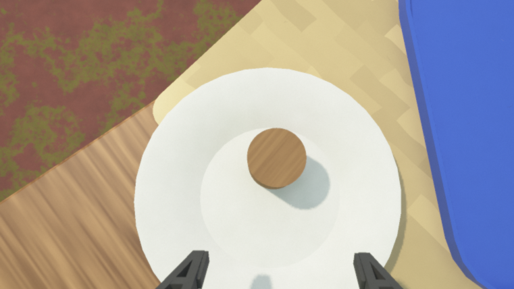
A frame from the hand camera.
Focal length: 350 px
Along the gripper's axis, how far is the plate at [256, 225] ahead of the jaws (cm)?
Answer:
I'd say 4.7 cm.
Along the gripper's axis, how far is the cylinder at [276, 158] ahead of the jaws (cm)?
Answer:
I'd say 4.1 cm.
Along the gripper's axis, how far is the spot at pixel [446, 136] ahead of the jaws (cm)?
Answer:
I'd say 8.5 cm.
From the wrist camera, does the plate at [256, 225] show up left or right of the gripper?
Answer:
Left, I think.
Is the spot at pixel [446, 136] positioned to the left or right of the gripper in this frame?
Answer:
The spot at pixel [446, 136]? right.
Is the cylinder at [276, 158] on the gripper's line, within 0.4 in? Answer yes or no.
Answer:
no
